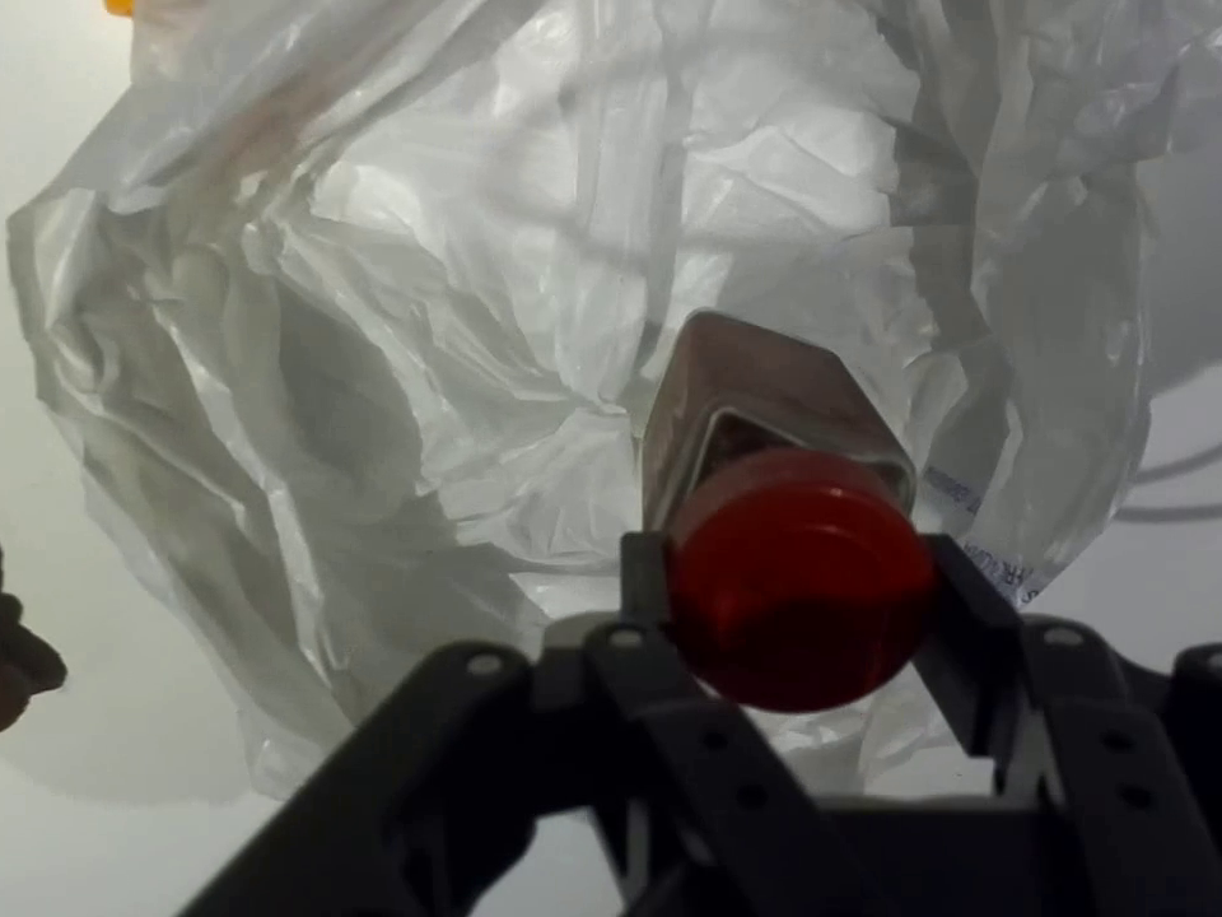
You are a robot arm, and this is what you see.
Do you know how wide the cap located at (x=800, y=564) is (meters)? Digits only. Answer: 0.042
